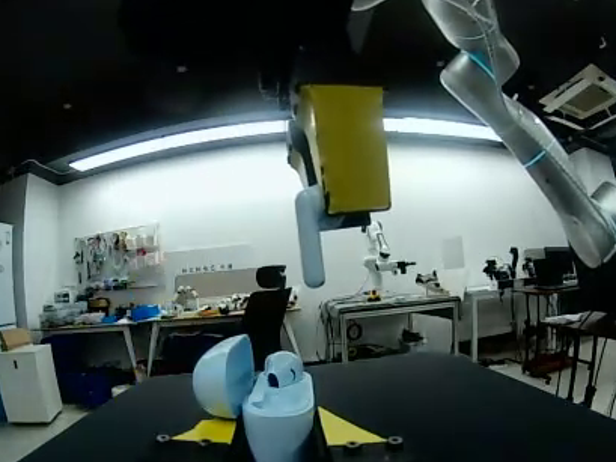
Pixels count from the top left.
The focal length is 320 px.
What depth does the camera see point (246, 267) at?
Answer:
roughly 10.0 feet
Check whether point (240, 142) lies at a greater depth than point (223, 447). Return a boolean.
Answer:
true
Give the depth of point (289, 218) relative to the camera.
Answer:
roughly 10.4 feet
